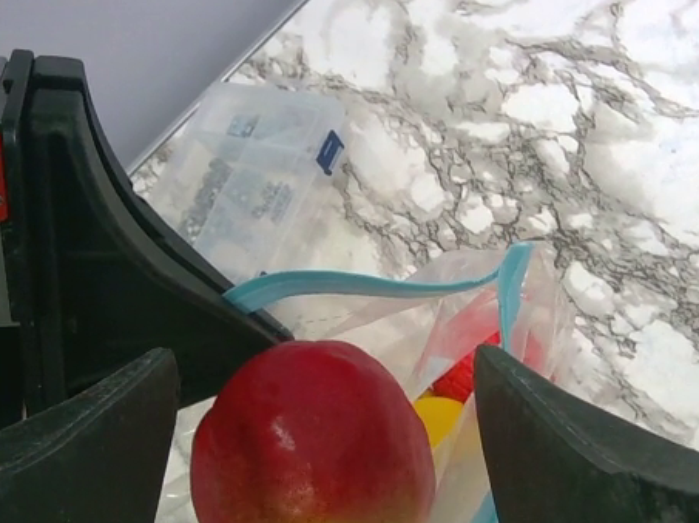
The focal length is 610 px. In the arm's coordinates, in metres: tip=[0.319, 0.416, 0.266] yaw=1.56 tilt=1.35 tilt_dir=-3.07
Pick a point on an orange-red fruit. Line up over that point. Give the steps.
Orange-red fruit: pixel (315, 479)
Where the gripper would land: (369, 397)
Gap right in the picture ≈ -0.014 m
Gap up in the picture ≈ -0.024 m
Picture right, in the arm's axes = (cos(yaw), sin(yaw)) = (cos(1.56), sin(1.56)) = (0.011, 1.000)
Picture up, in the arm's axes = (-sin(yaw), cos(yaw)) = (-1.000, 0.011)
Move = gap right × picture right + gap up × picture up = -0.014 × (0.011, 1.000) + (-0.024) × (-1.000, 0.011) = (0.024, -0.014) m
Target = tip + move = (0.319, 0.416) + (0.024, -0.014) = (0.343, 0.402) m
Length of the move = √(0.024² + (-0.014)²) = 0.028 m
Already lined up (within 0.02 m)? 0.028 ≥ 0.02, so no
